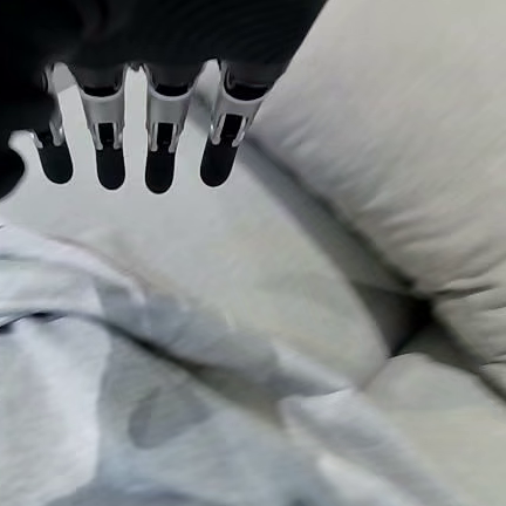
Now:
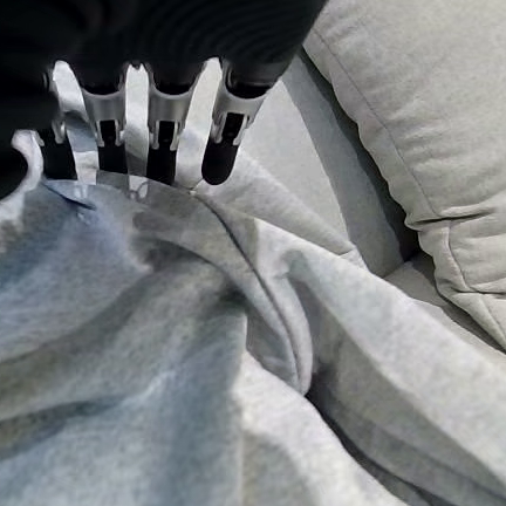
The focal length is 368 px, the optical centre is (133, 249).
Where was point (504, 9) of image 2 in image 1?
[456, 94]
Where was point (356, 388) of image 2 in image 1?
out of view
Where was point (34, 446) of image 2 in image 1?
out of view
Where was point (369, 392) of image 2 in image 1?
out of view
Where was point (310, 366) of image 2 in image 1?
out of view
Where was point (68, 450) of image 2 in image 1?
out of view
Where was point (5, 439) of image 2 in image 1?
out of view
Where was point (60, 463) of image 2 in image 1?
out of view
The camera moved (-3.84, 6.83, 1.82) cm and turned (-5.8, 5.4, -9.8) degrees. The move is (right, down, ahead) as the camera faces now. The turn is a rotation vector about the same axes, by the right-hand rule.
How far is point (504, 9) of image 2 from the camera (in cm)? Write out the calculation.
Match in image 1: (456, 94)
Lens distortion: too large to triangulate
Depth by eye ≈ 24.3 cm
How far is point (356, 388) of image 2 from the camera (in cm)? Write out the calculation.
Match in image 1: out of view, so can't triangulate
Depth by eye ≈ 14.0 cm
